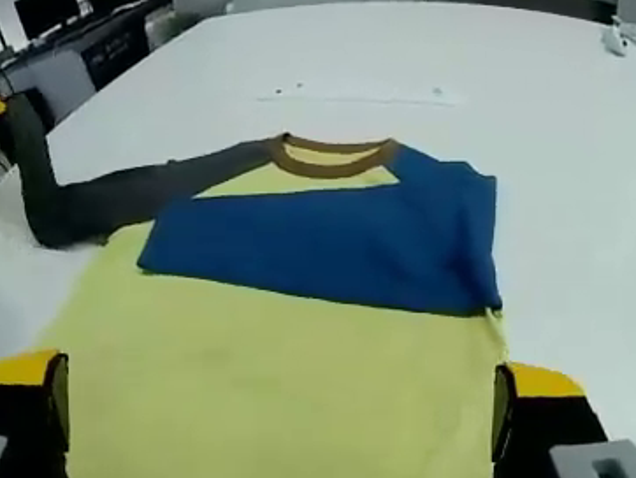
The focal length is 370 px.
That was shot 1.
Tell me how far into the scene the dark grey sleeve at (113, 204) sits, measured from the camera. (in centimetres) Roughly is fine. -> About 37 cm.
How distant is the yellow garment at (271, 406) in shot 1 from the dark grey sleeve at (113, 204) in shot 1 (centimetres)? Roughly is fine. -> About 29 cm.
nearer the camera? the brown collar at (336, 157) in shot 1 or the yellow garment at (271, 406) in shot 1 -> The yellow garment.
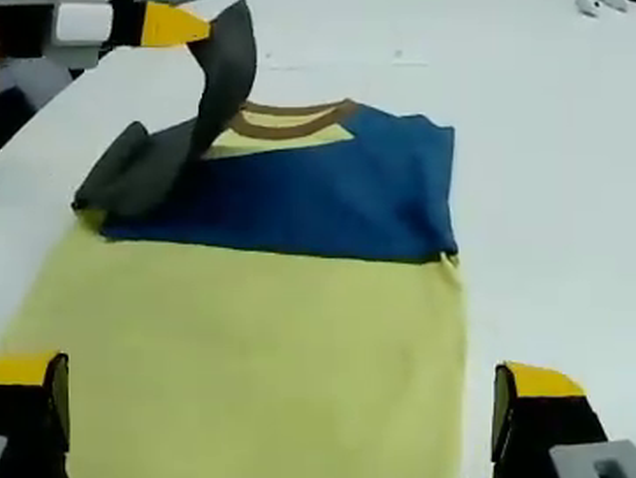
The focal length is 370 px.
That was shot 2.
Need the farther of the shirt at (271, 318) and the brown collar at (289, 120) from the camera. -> The brown collar.
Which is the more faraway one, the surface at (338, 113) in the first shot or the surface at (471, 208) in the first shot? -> The surface at (338, 113) in the first shot.
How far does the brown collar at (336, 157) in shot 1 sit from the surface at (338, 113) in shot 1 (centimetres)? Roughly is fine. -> About 10 cm.
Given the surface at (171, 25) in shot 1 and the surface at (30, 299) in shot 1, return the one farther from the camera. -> The surface at (171, 25) in shot 1.
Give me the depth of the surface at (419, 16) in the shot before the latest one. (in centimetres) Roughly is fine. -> About 73 cm.
